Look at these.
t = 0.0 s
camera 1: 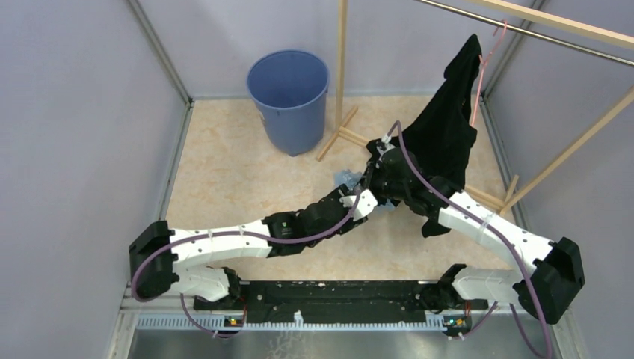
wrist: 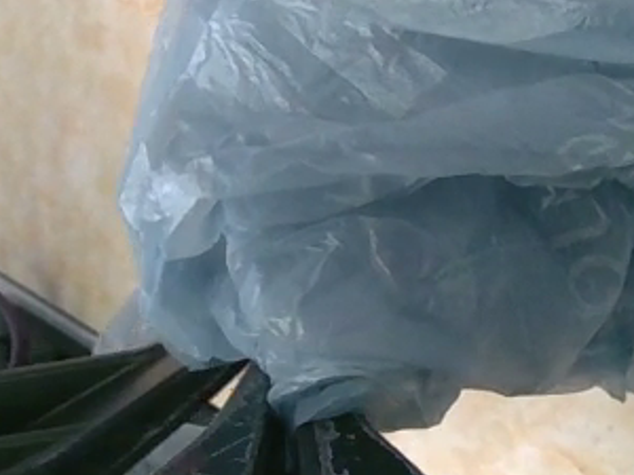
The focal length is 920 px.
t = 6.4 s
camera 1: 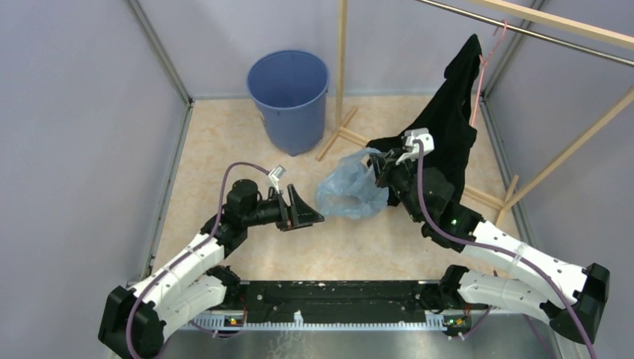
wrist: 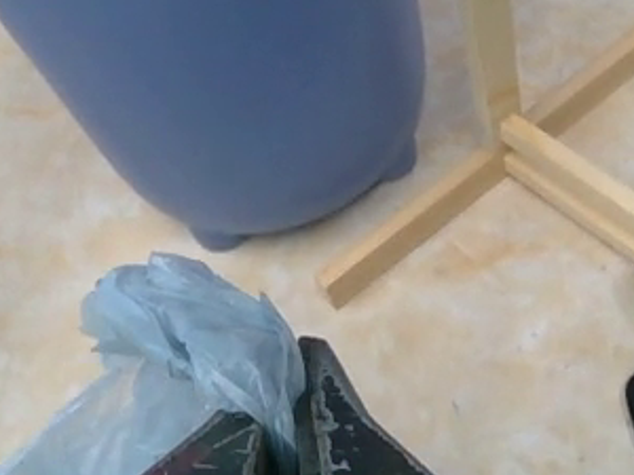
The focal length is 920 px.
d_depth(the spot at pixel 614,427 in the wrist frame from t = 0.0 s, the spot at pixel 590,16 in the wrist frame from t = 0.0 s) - 20.3 cm.
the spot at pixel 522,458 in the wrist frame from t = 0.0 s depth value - 34.5 cm.
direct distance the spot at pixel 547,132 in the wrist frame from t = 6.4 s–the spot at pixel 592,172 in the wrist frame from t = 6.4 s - 7.2 cm.
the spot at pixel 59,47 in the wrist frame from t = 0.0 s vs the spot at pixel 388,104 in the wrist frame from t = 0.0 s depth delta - 38.3 cm.
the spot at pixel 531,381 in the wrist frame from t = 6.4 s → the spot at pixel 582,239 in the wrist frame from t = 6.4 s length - 9.1 cm.
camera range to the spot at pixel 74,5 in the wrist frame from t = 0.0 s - 47.9 cm.
